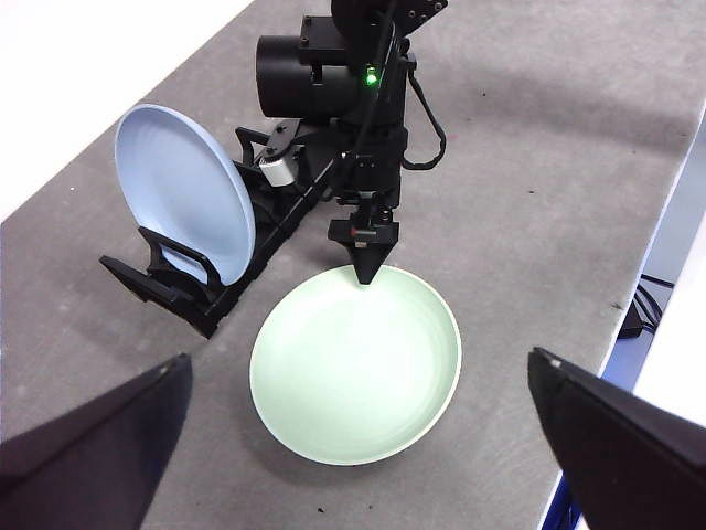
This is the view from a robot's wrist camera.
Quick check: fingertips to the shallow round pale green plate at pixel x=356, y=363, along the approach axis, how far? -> 300 mm
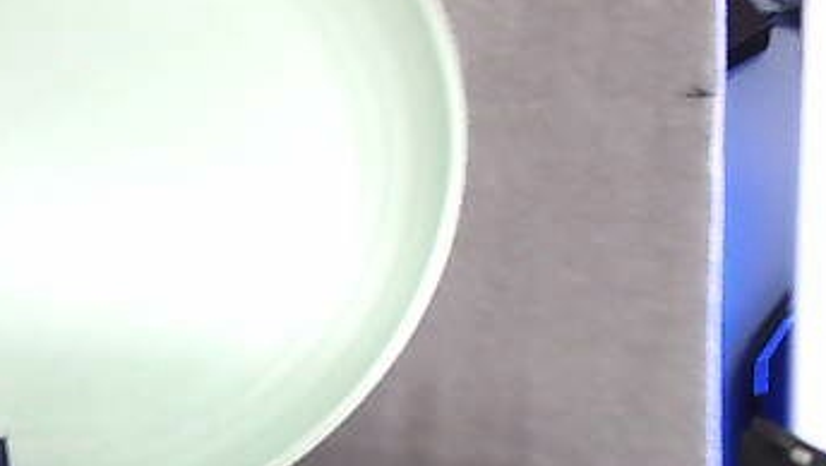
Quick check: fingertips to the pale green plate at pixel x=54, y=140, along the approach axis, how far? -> 154 mm
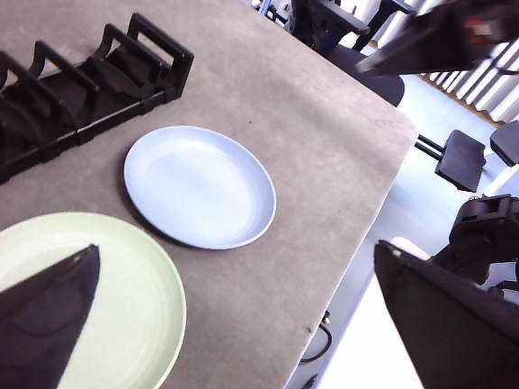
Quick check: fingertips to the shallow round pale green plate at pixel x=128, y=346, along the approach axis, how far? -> 174 mm
